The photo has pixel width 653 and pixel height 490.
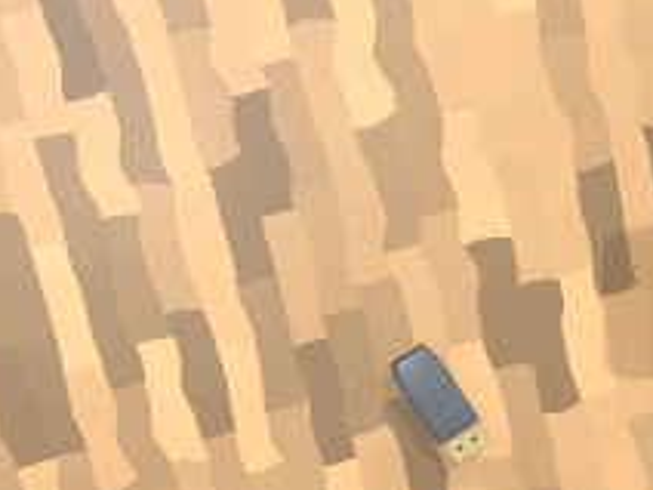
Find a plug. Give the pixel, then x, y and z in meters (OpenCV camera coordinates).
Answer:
(438,402), at (0.038, 0.053, 0.441)

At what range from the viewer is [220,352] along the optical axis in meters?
0.447

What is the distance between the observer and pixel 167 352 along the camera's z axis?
0.446 m

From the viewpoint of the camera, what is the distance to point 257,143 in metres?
0.441

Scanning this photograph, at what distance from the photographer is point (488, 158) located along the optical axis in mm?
445

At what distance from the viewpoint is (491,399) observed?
1.484 feet

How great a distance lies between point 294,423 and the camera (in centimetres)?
45.0
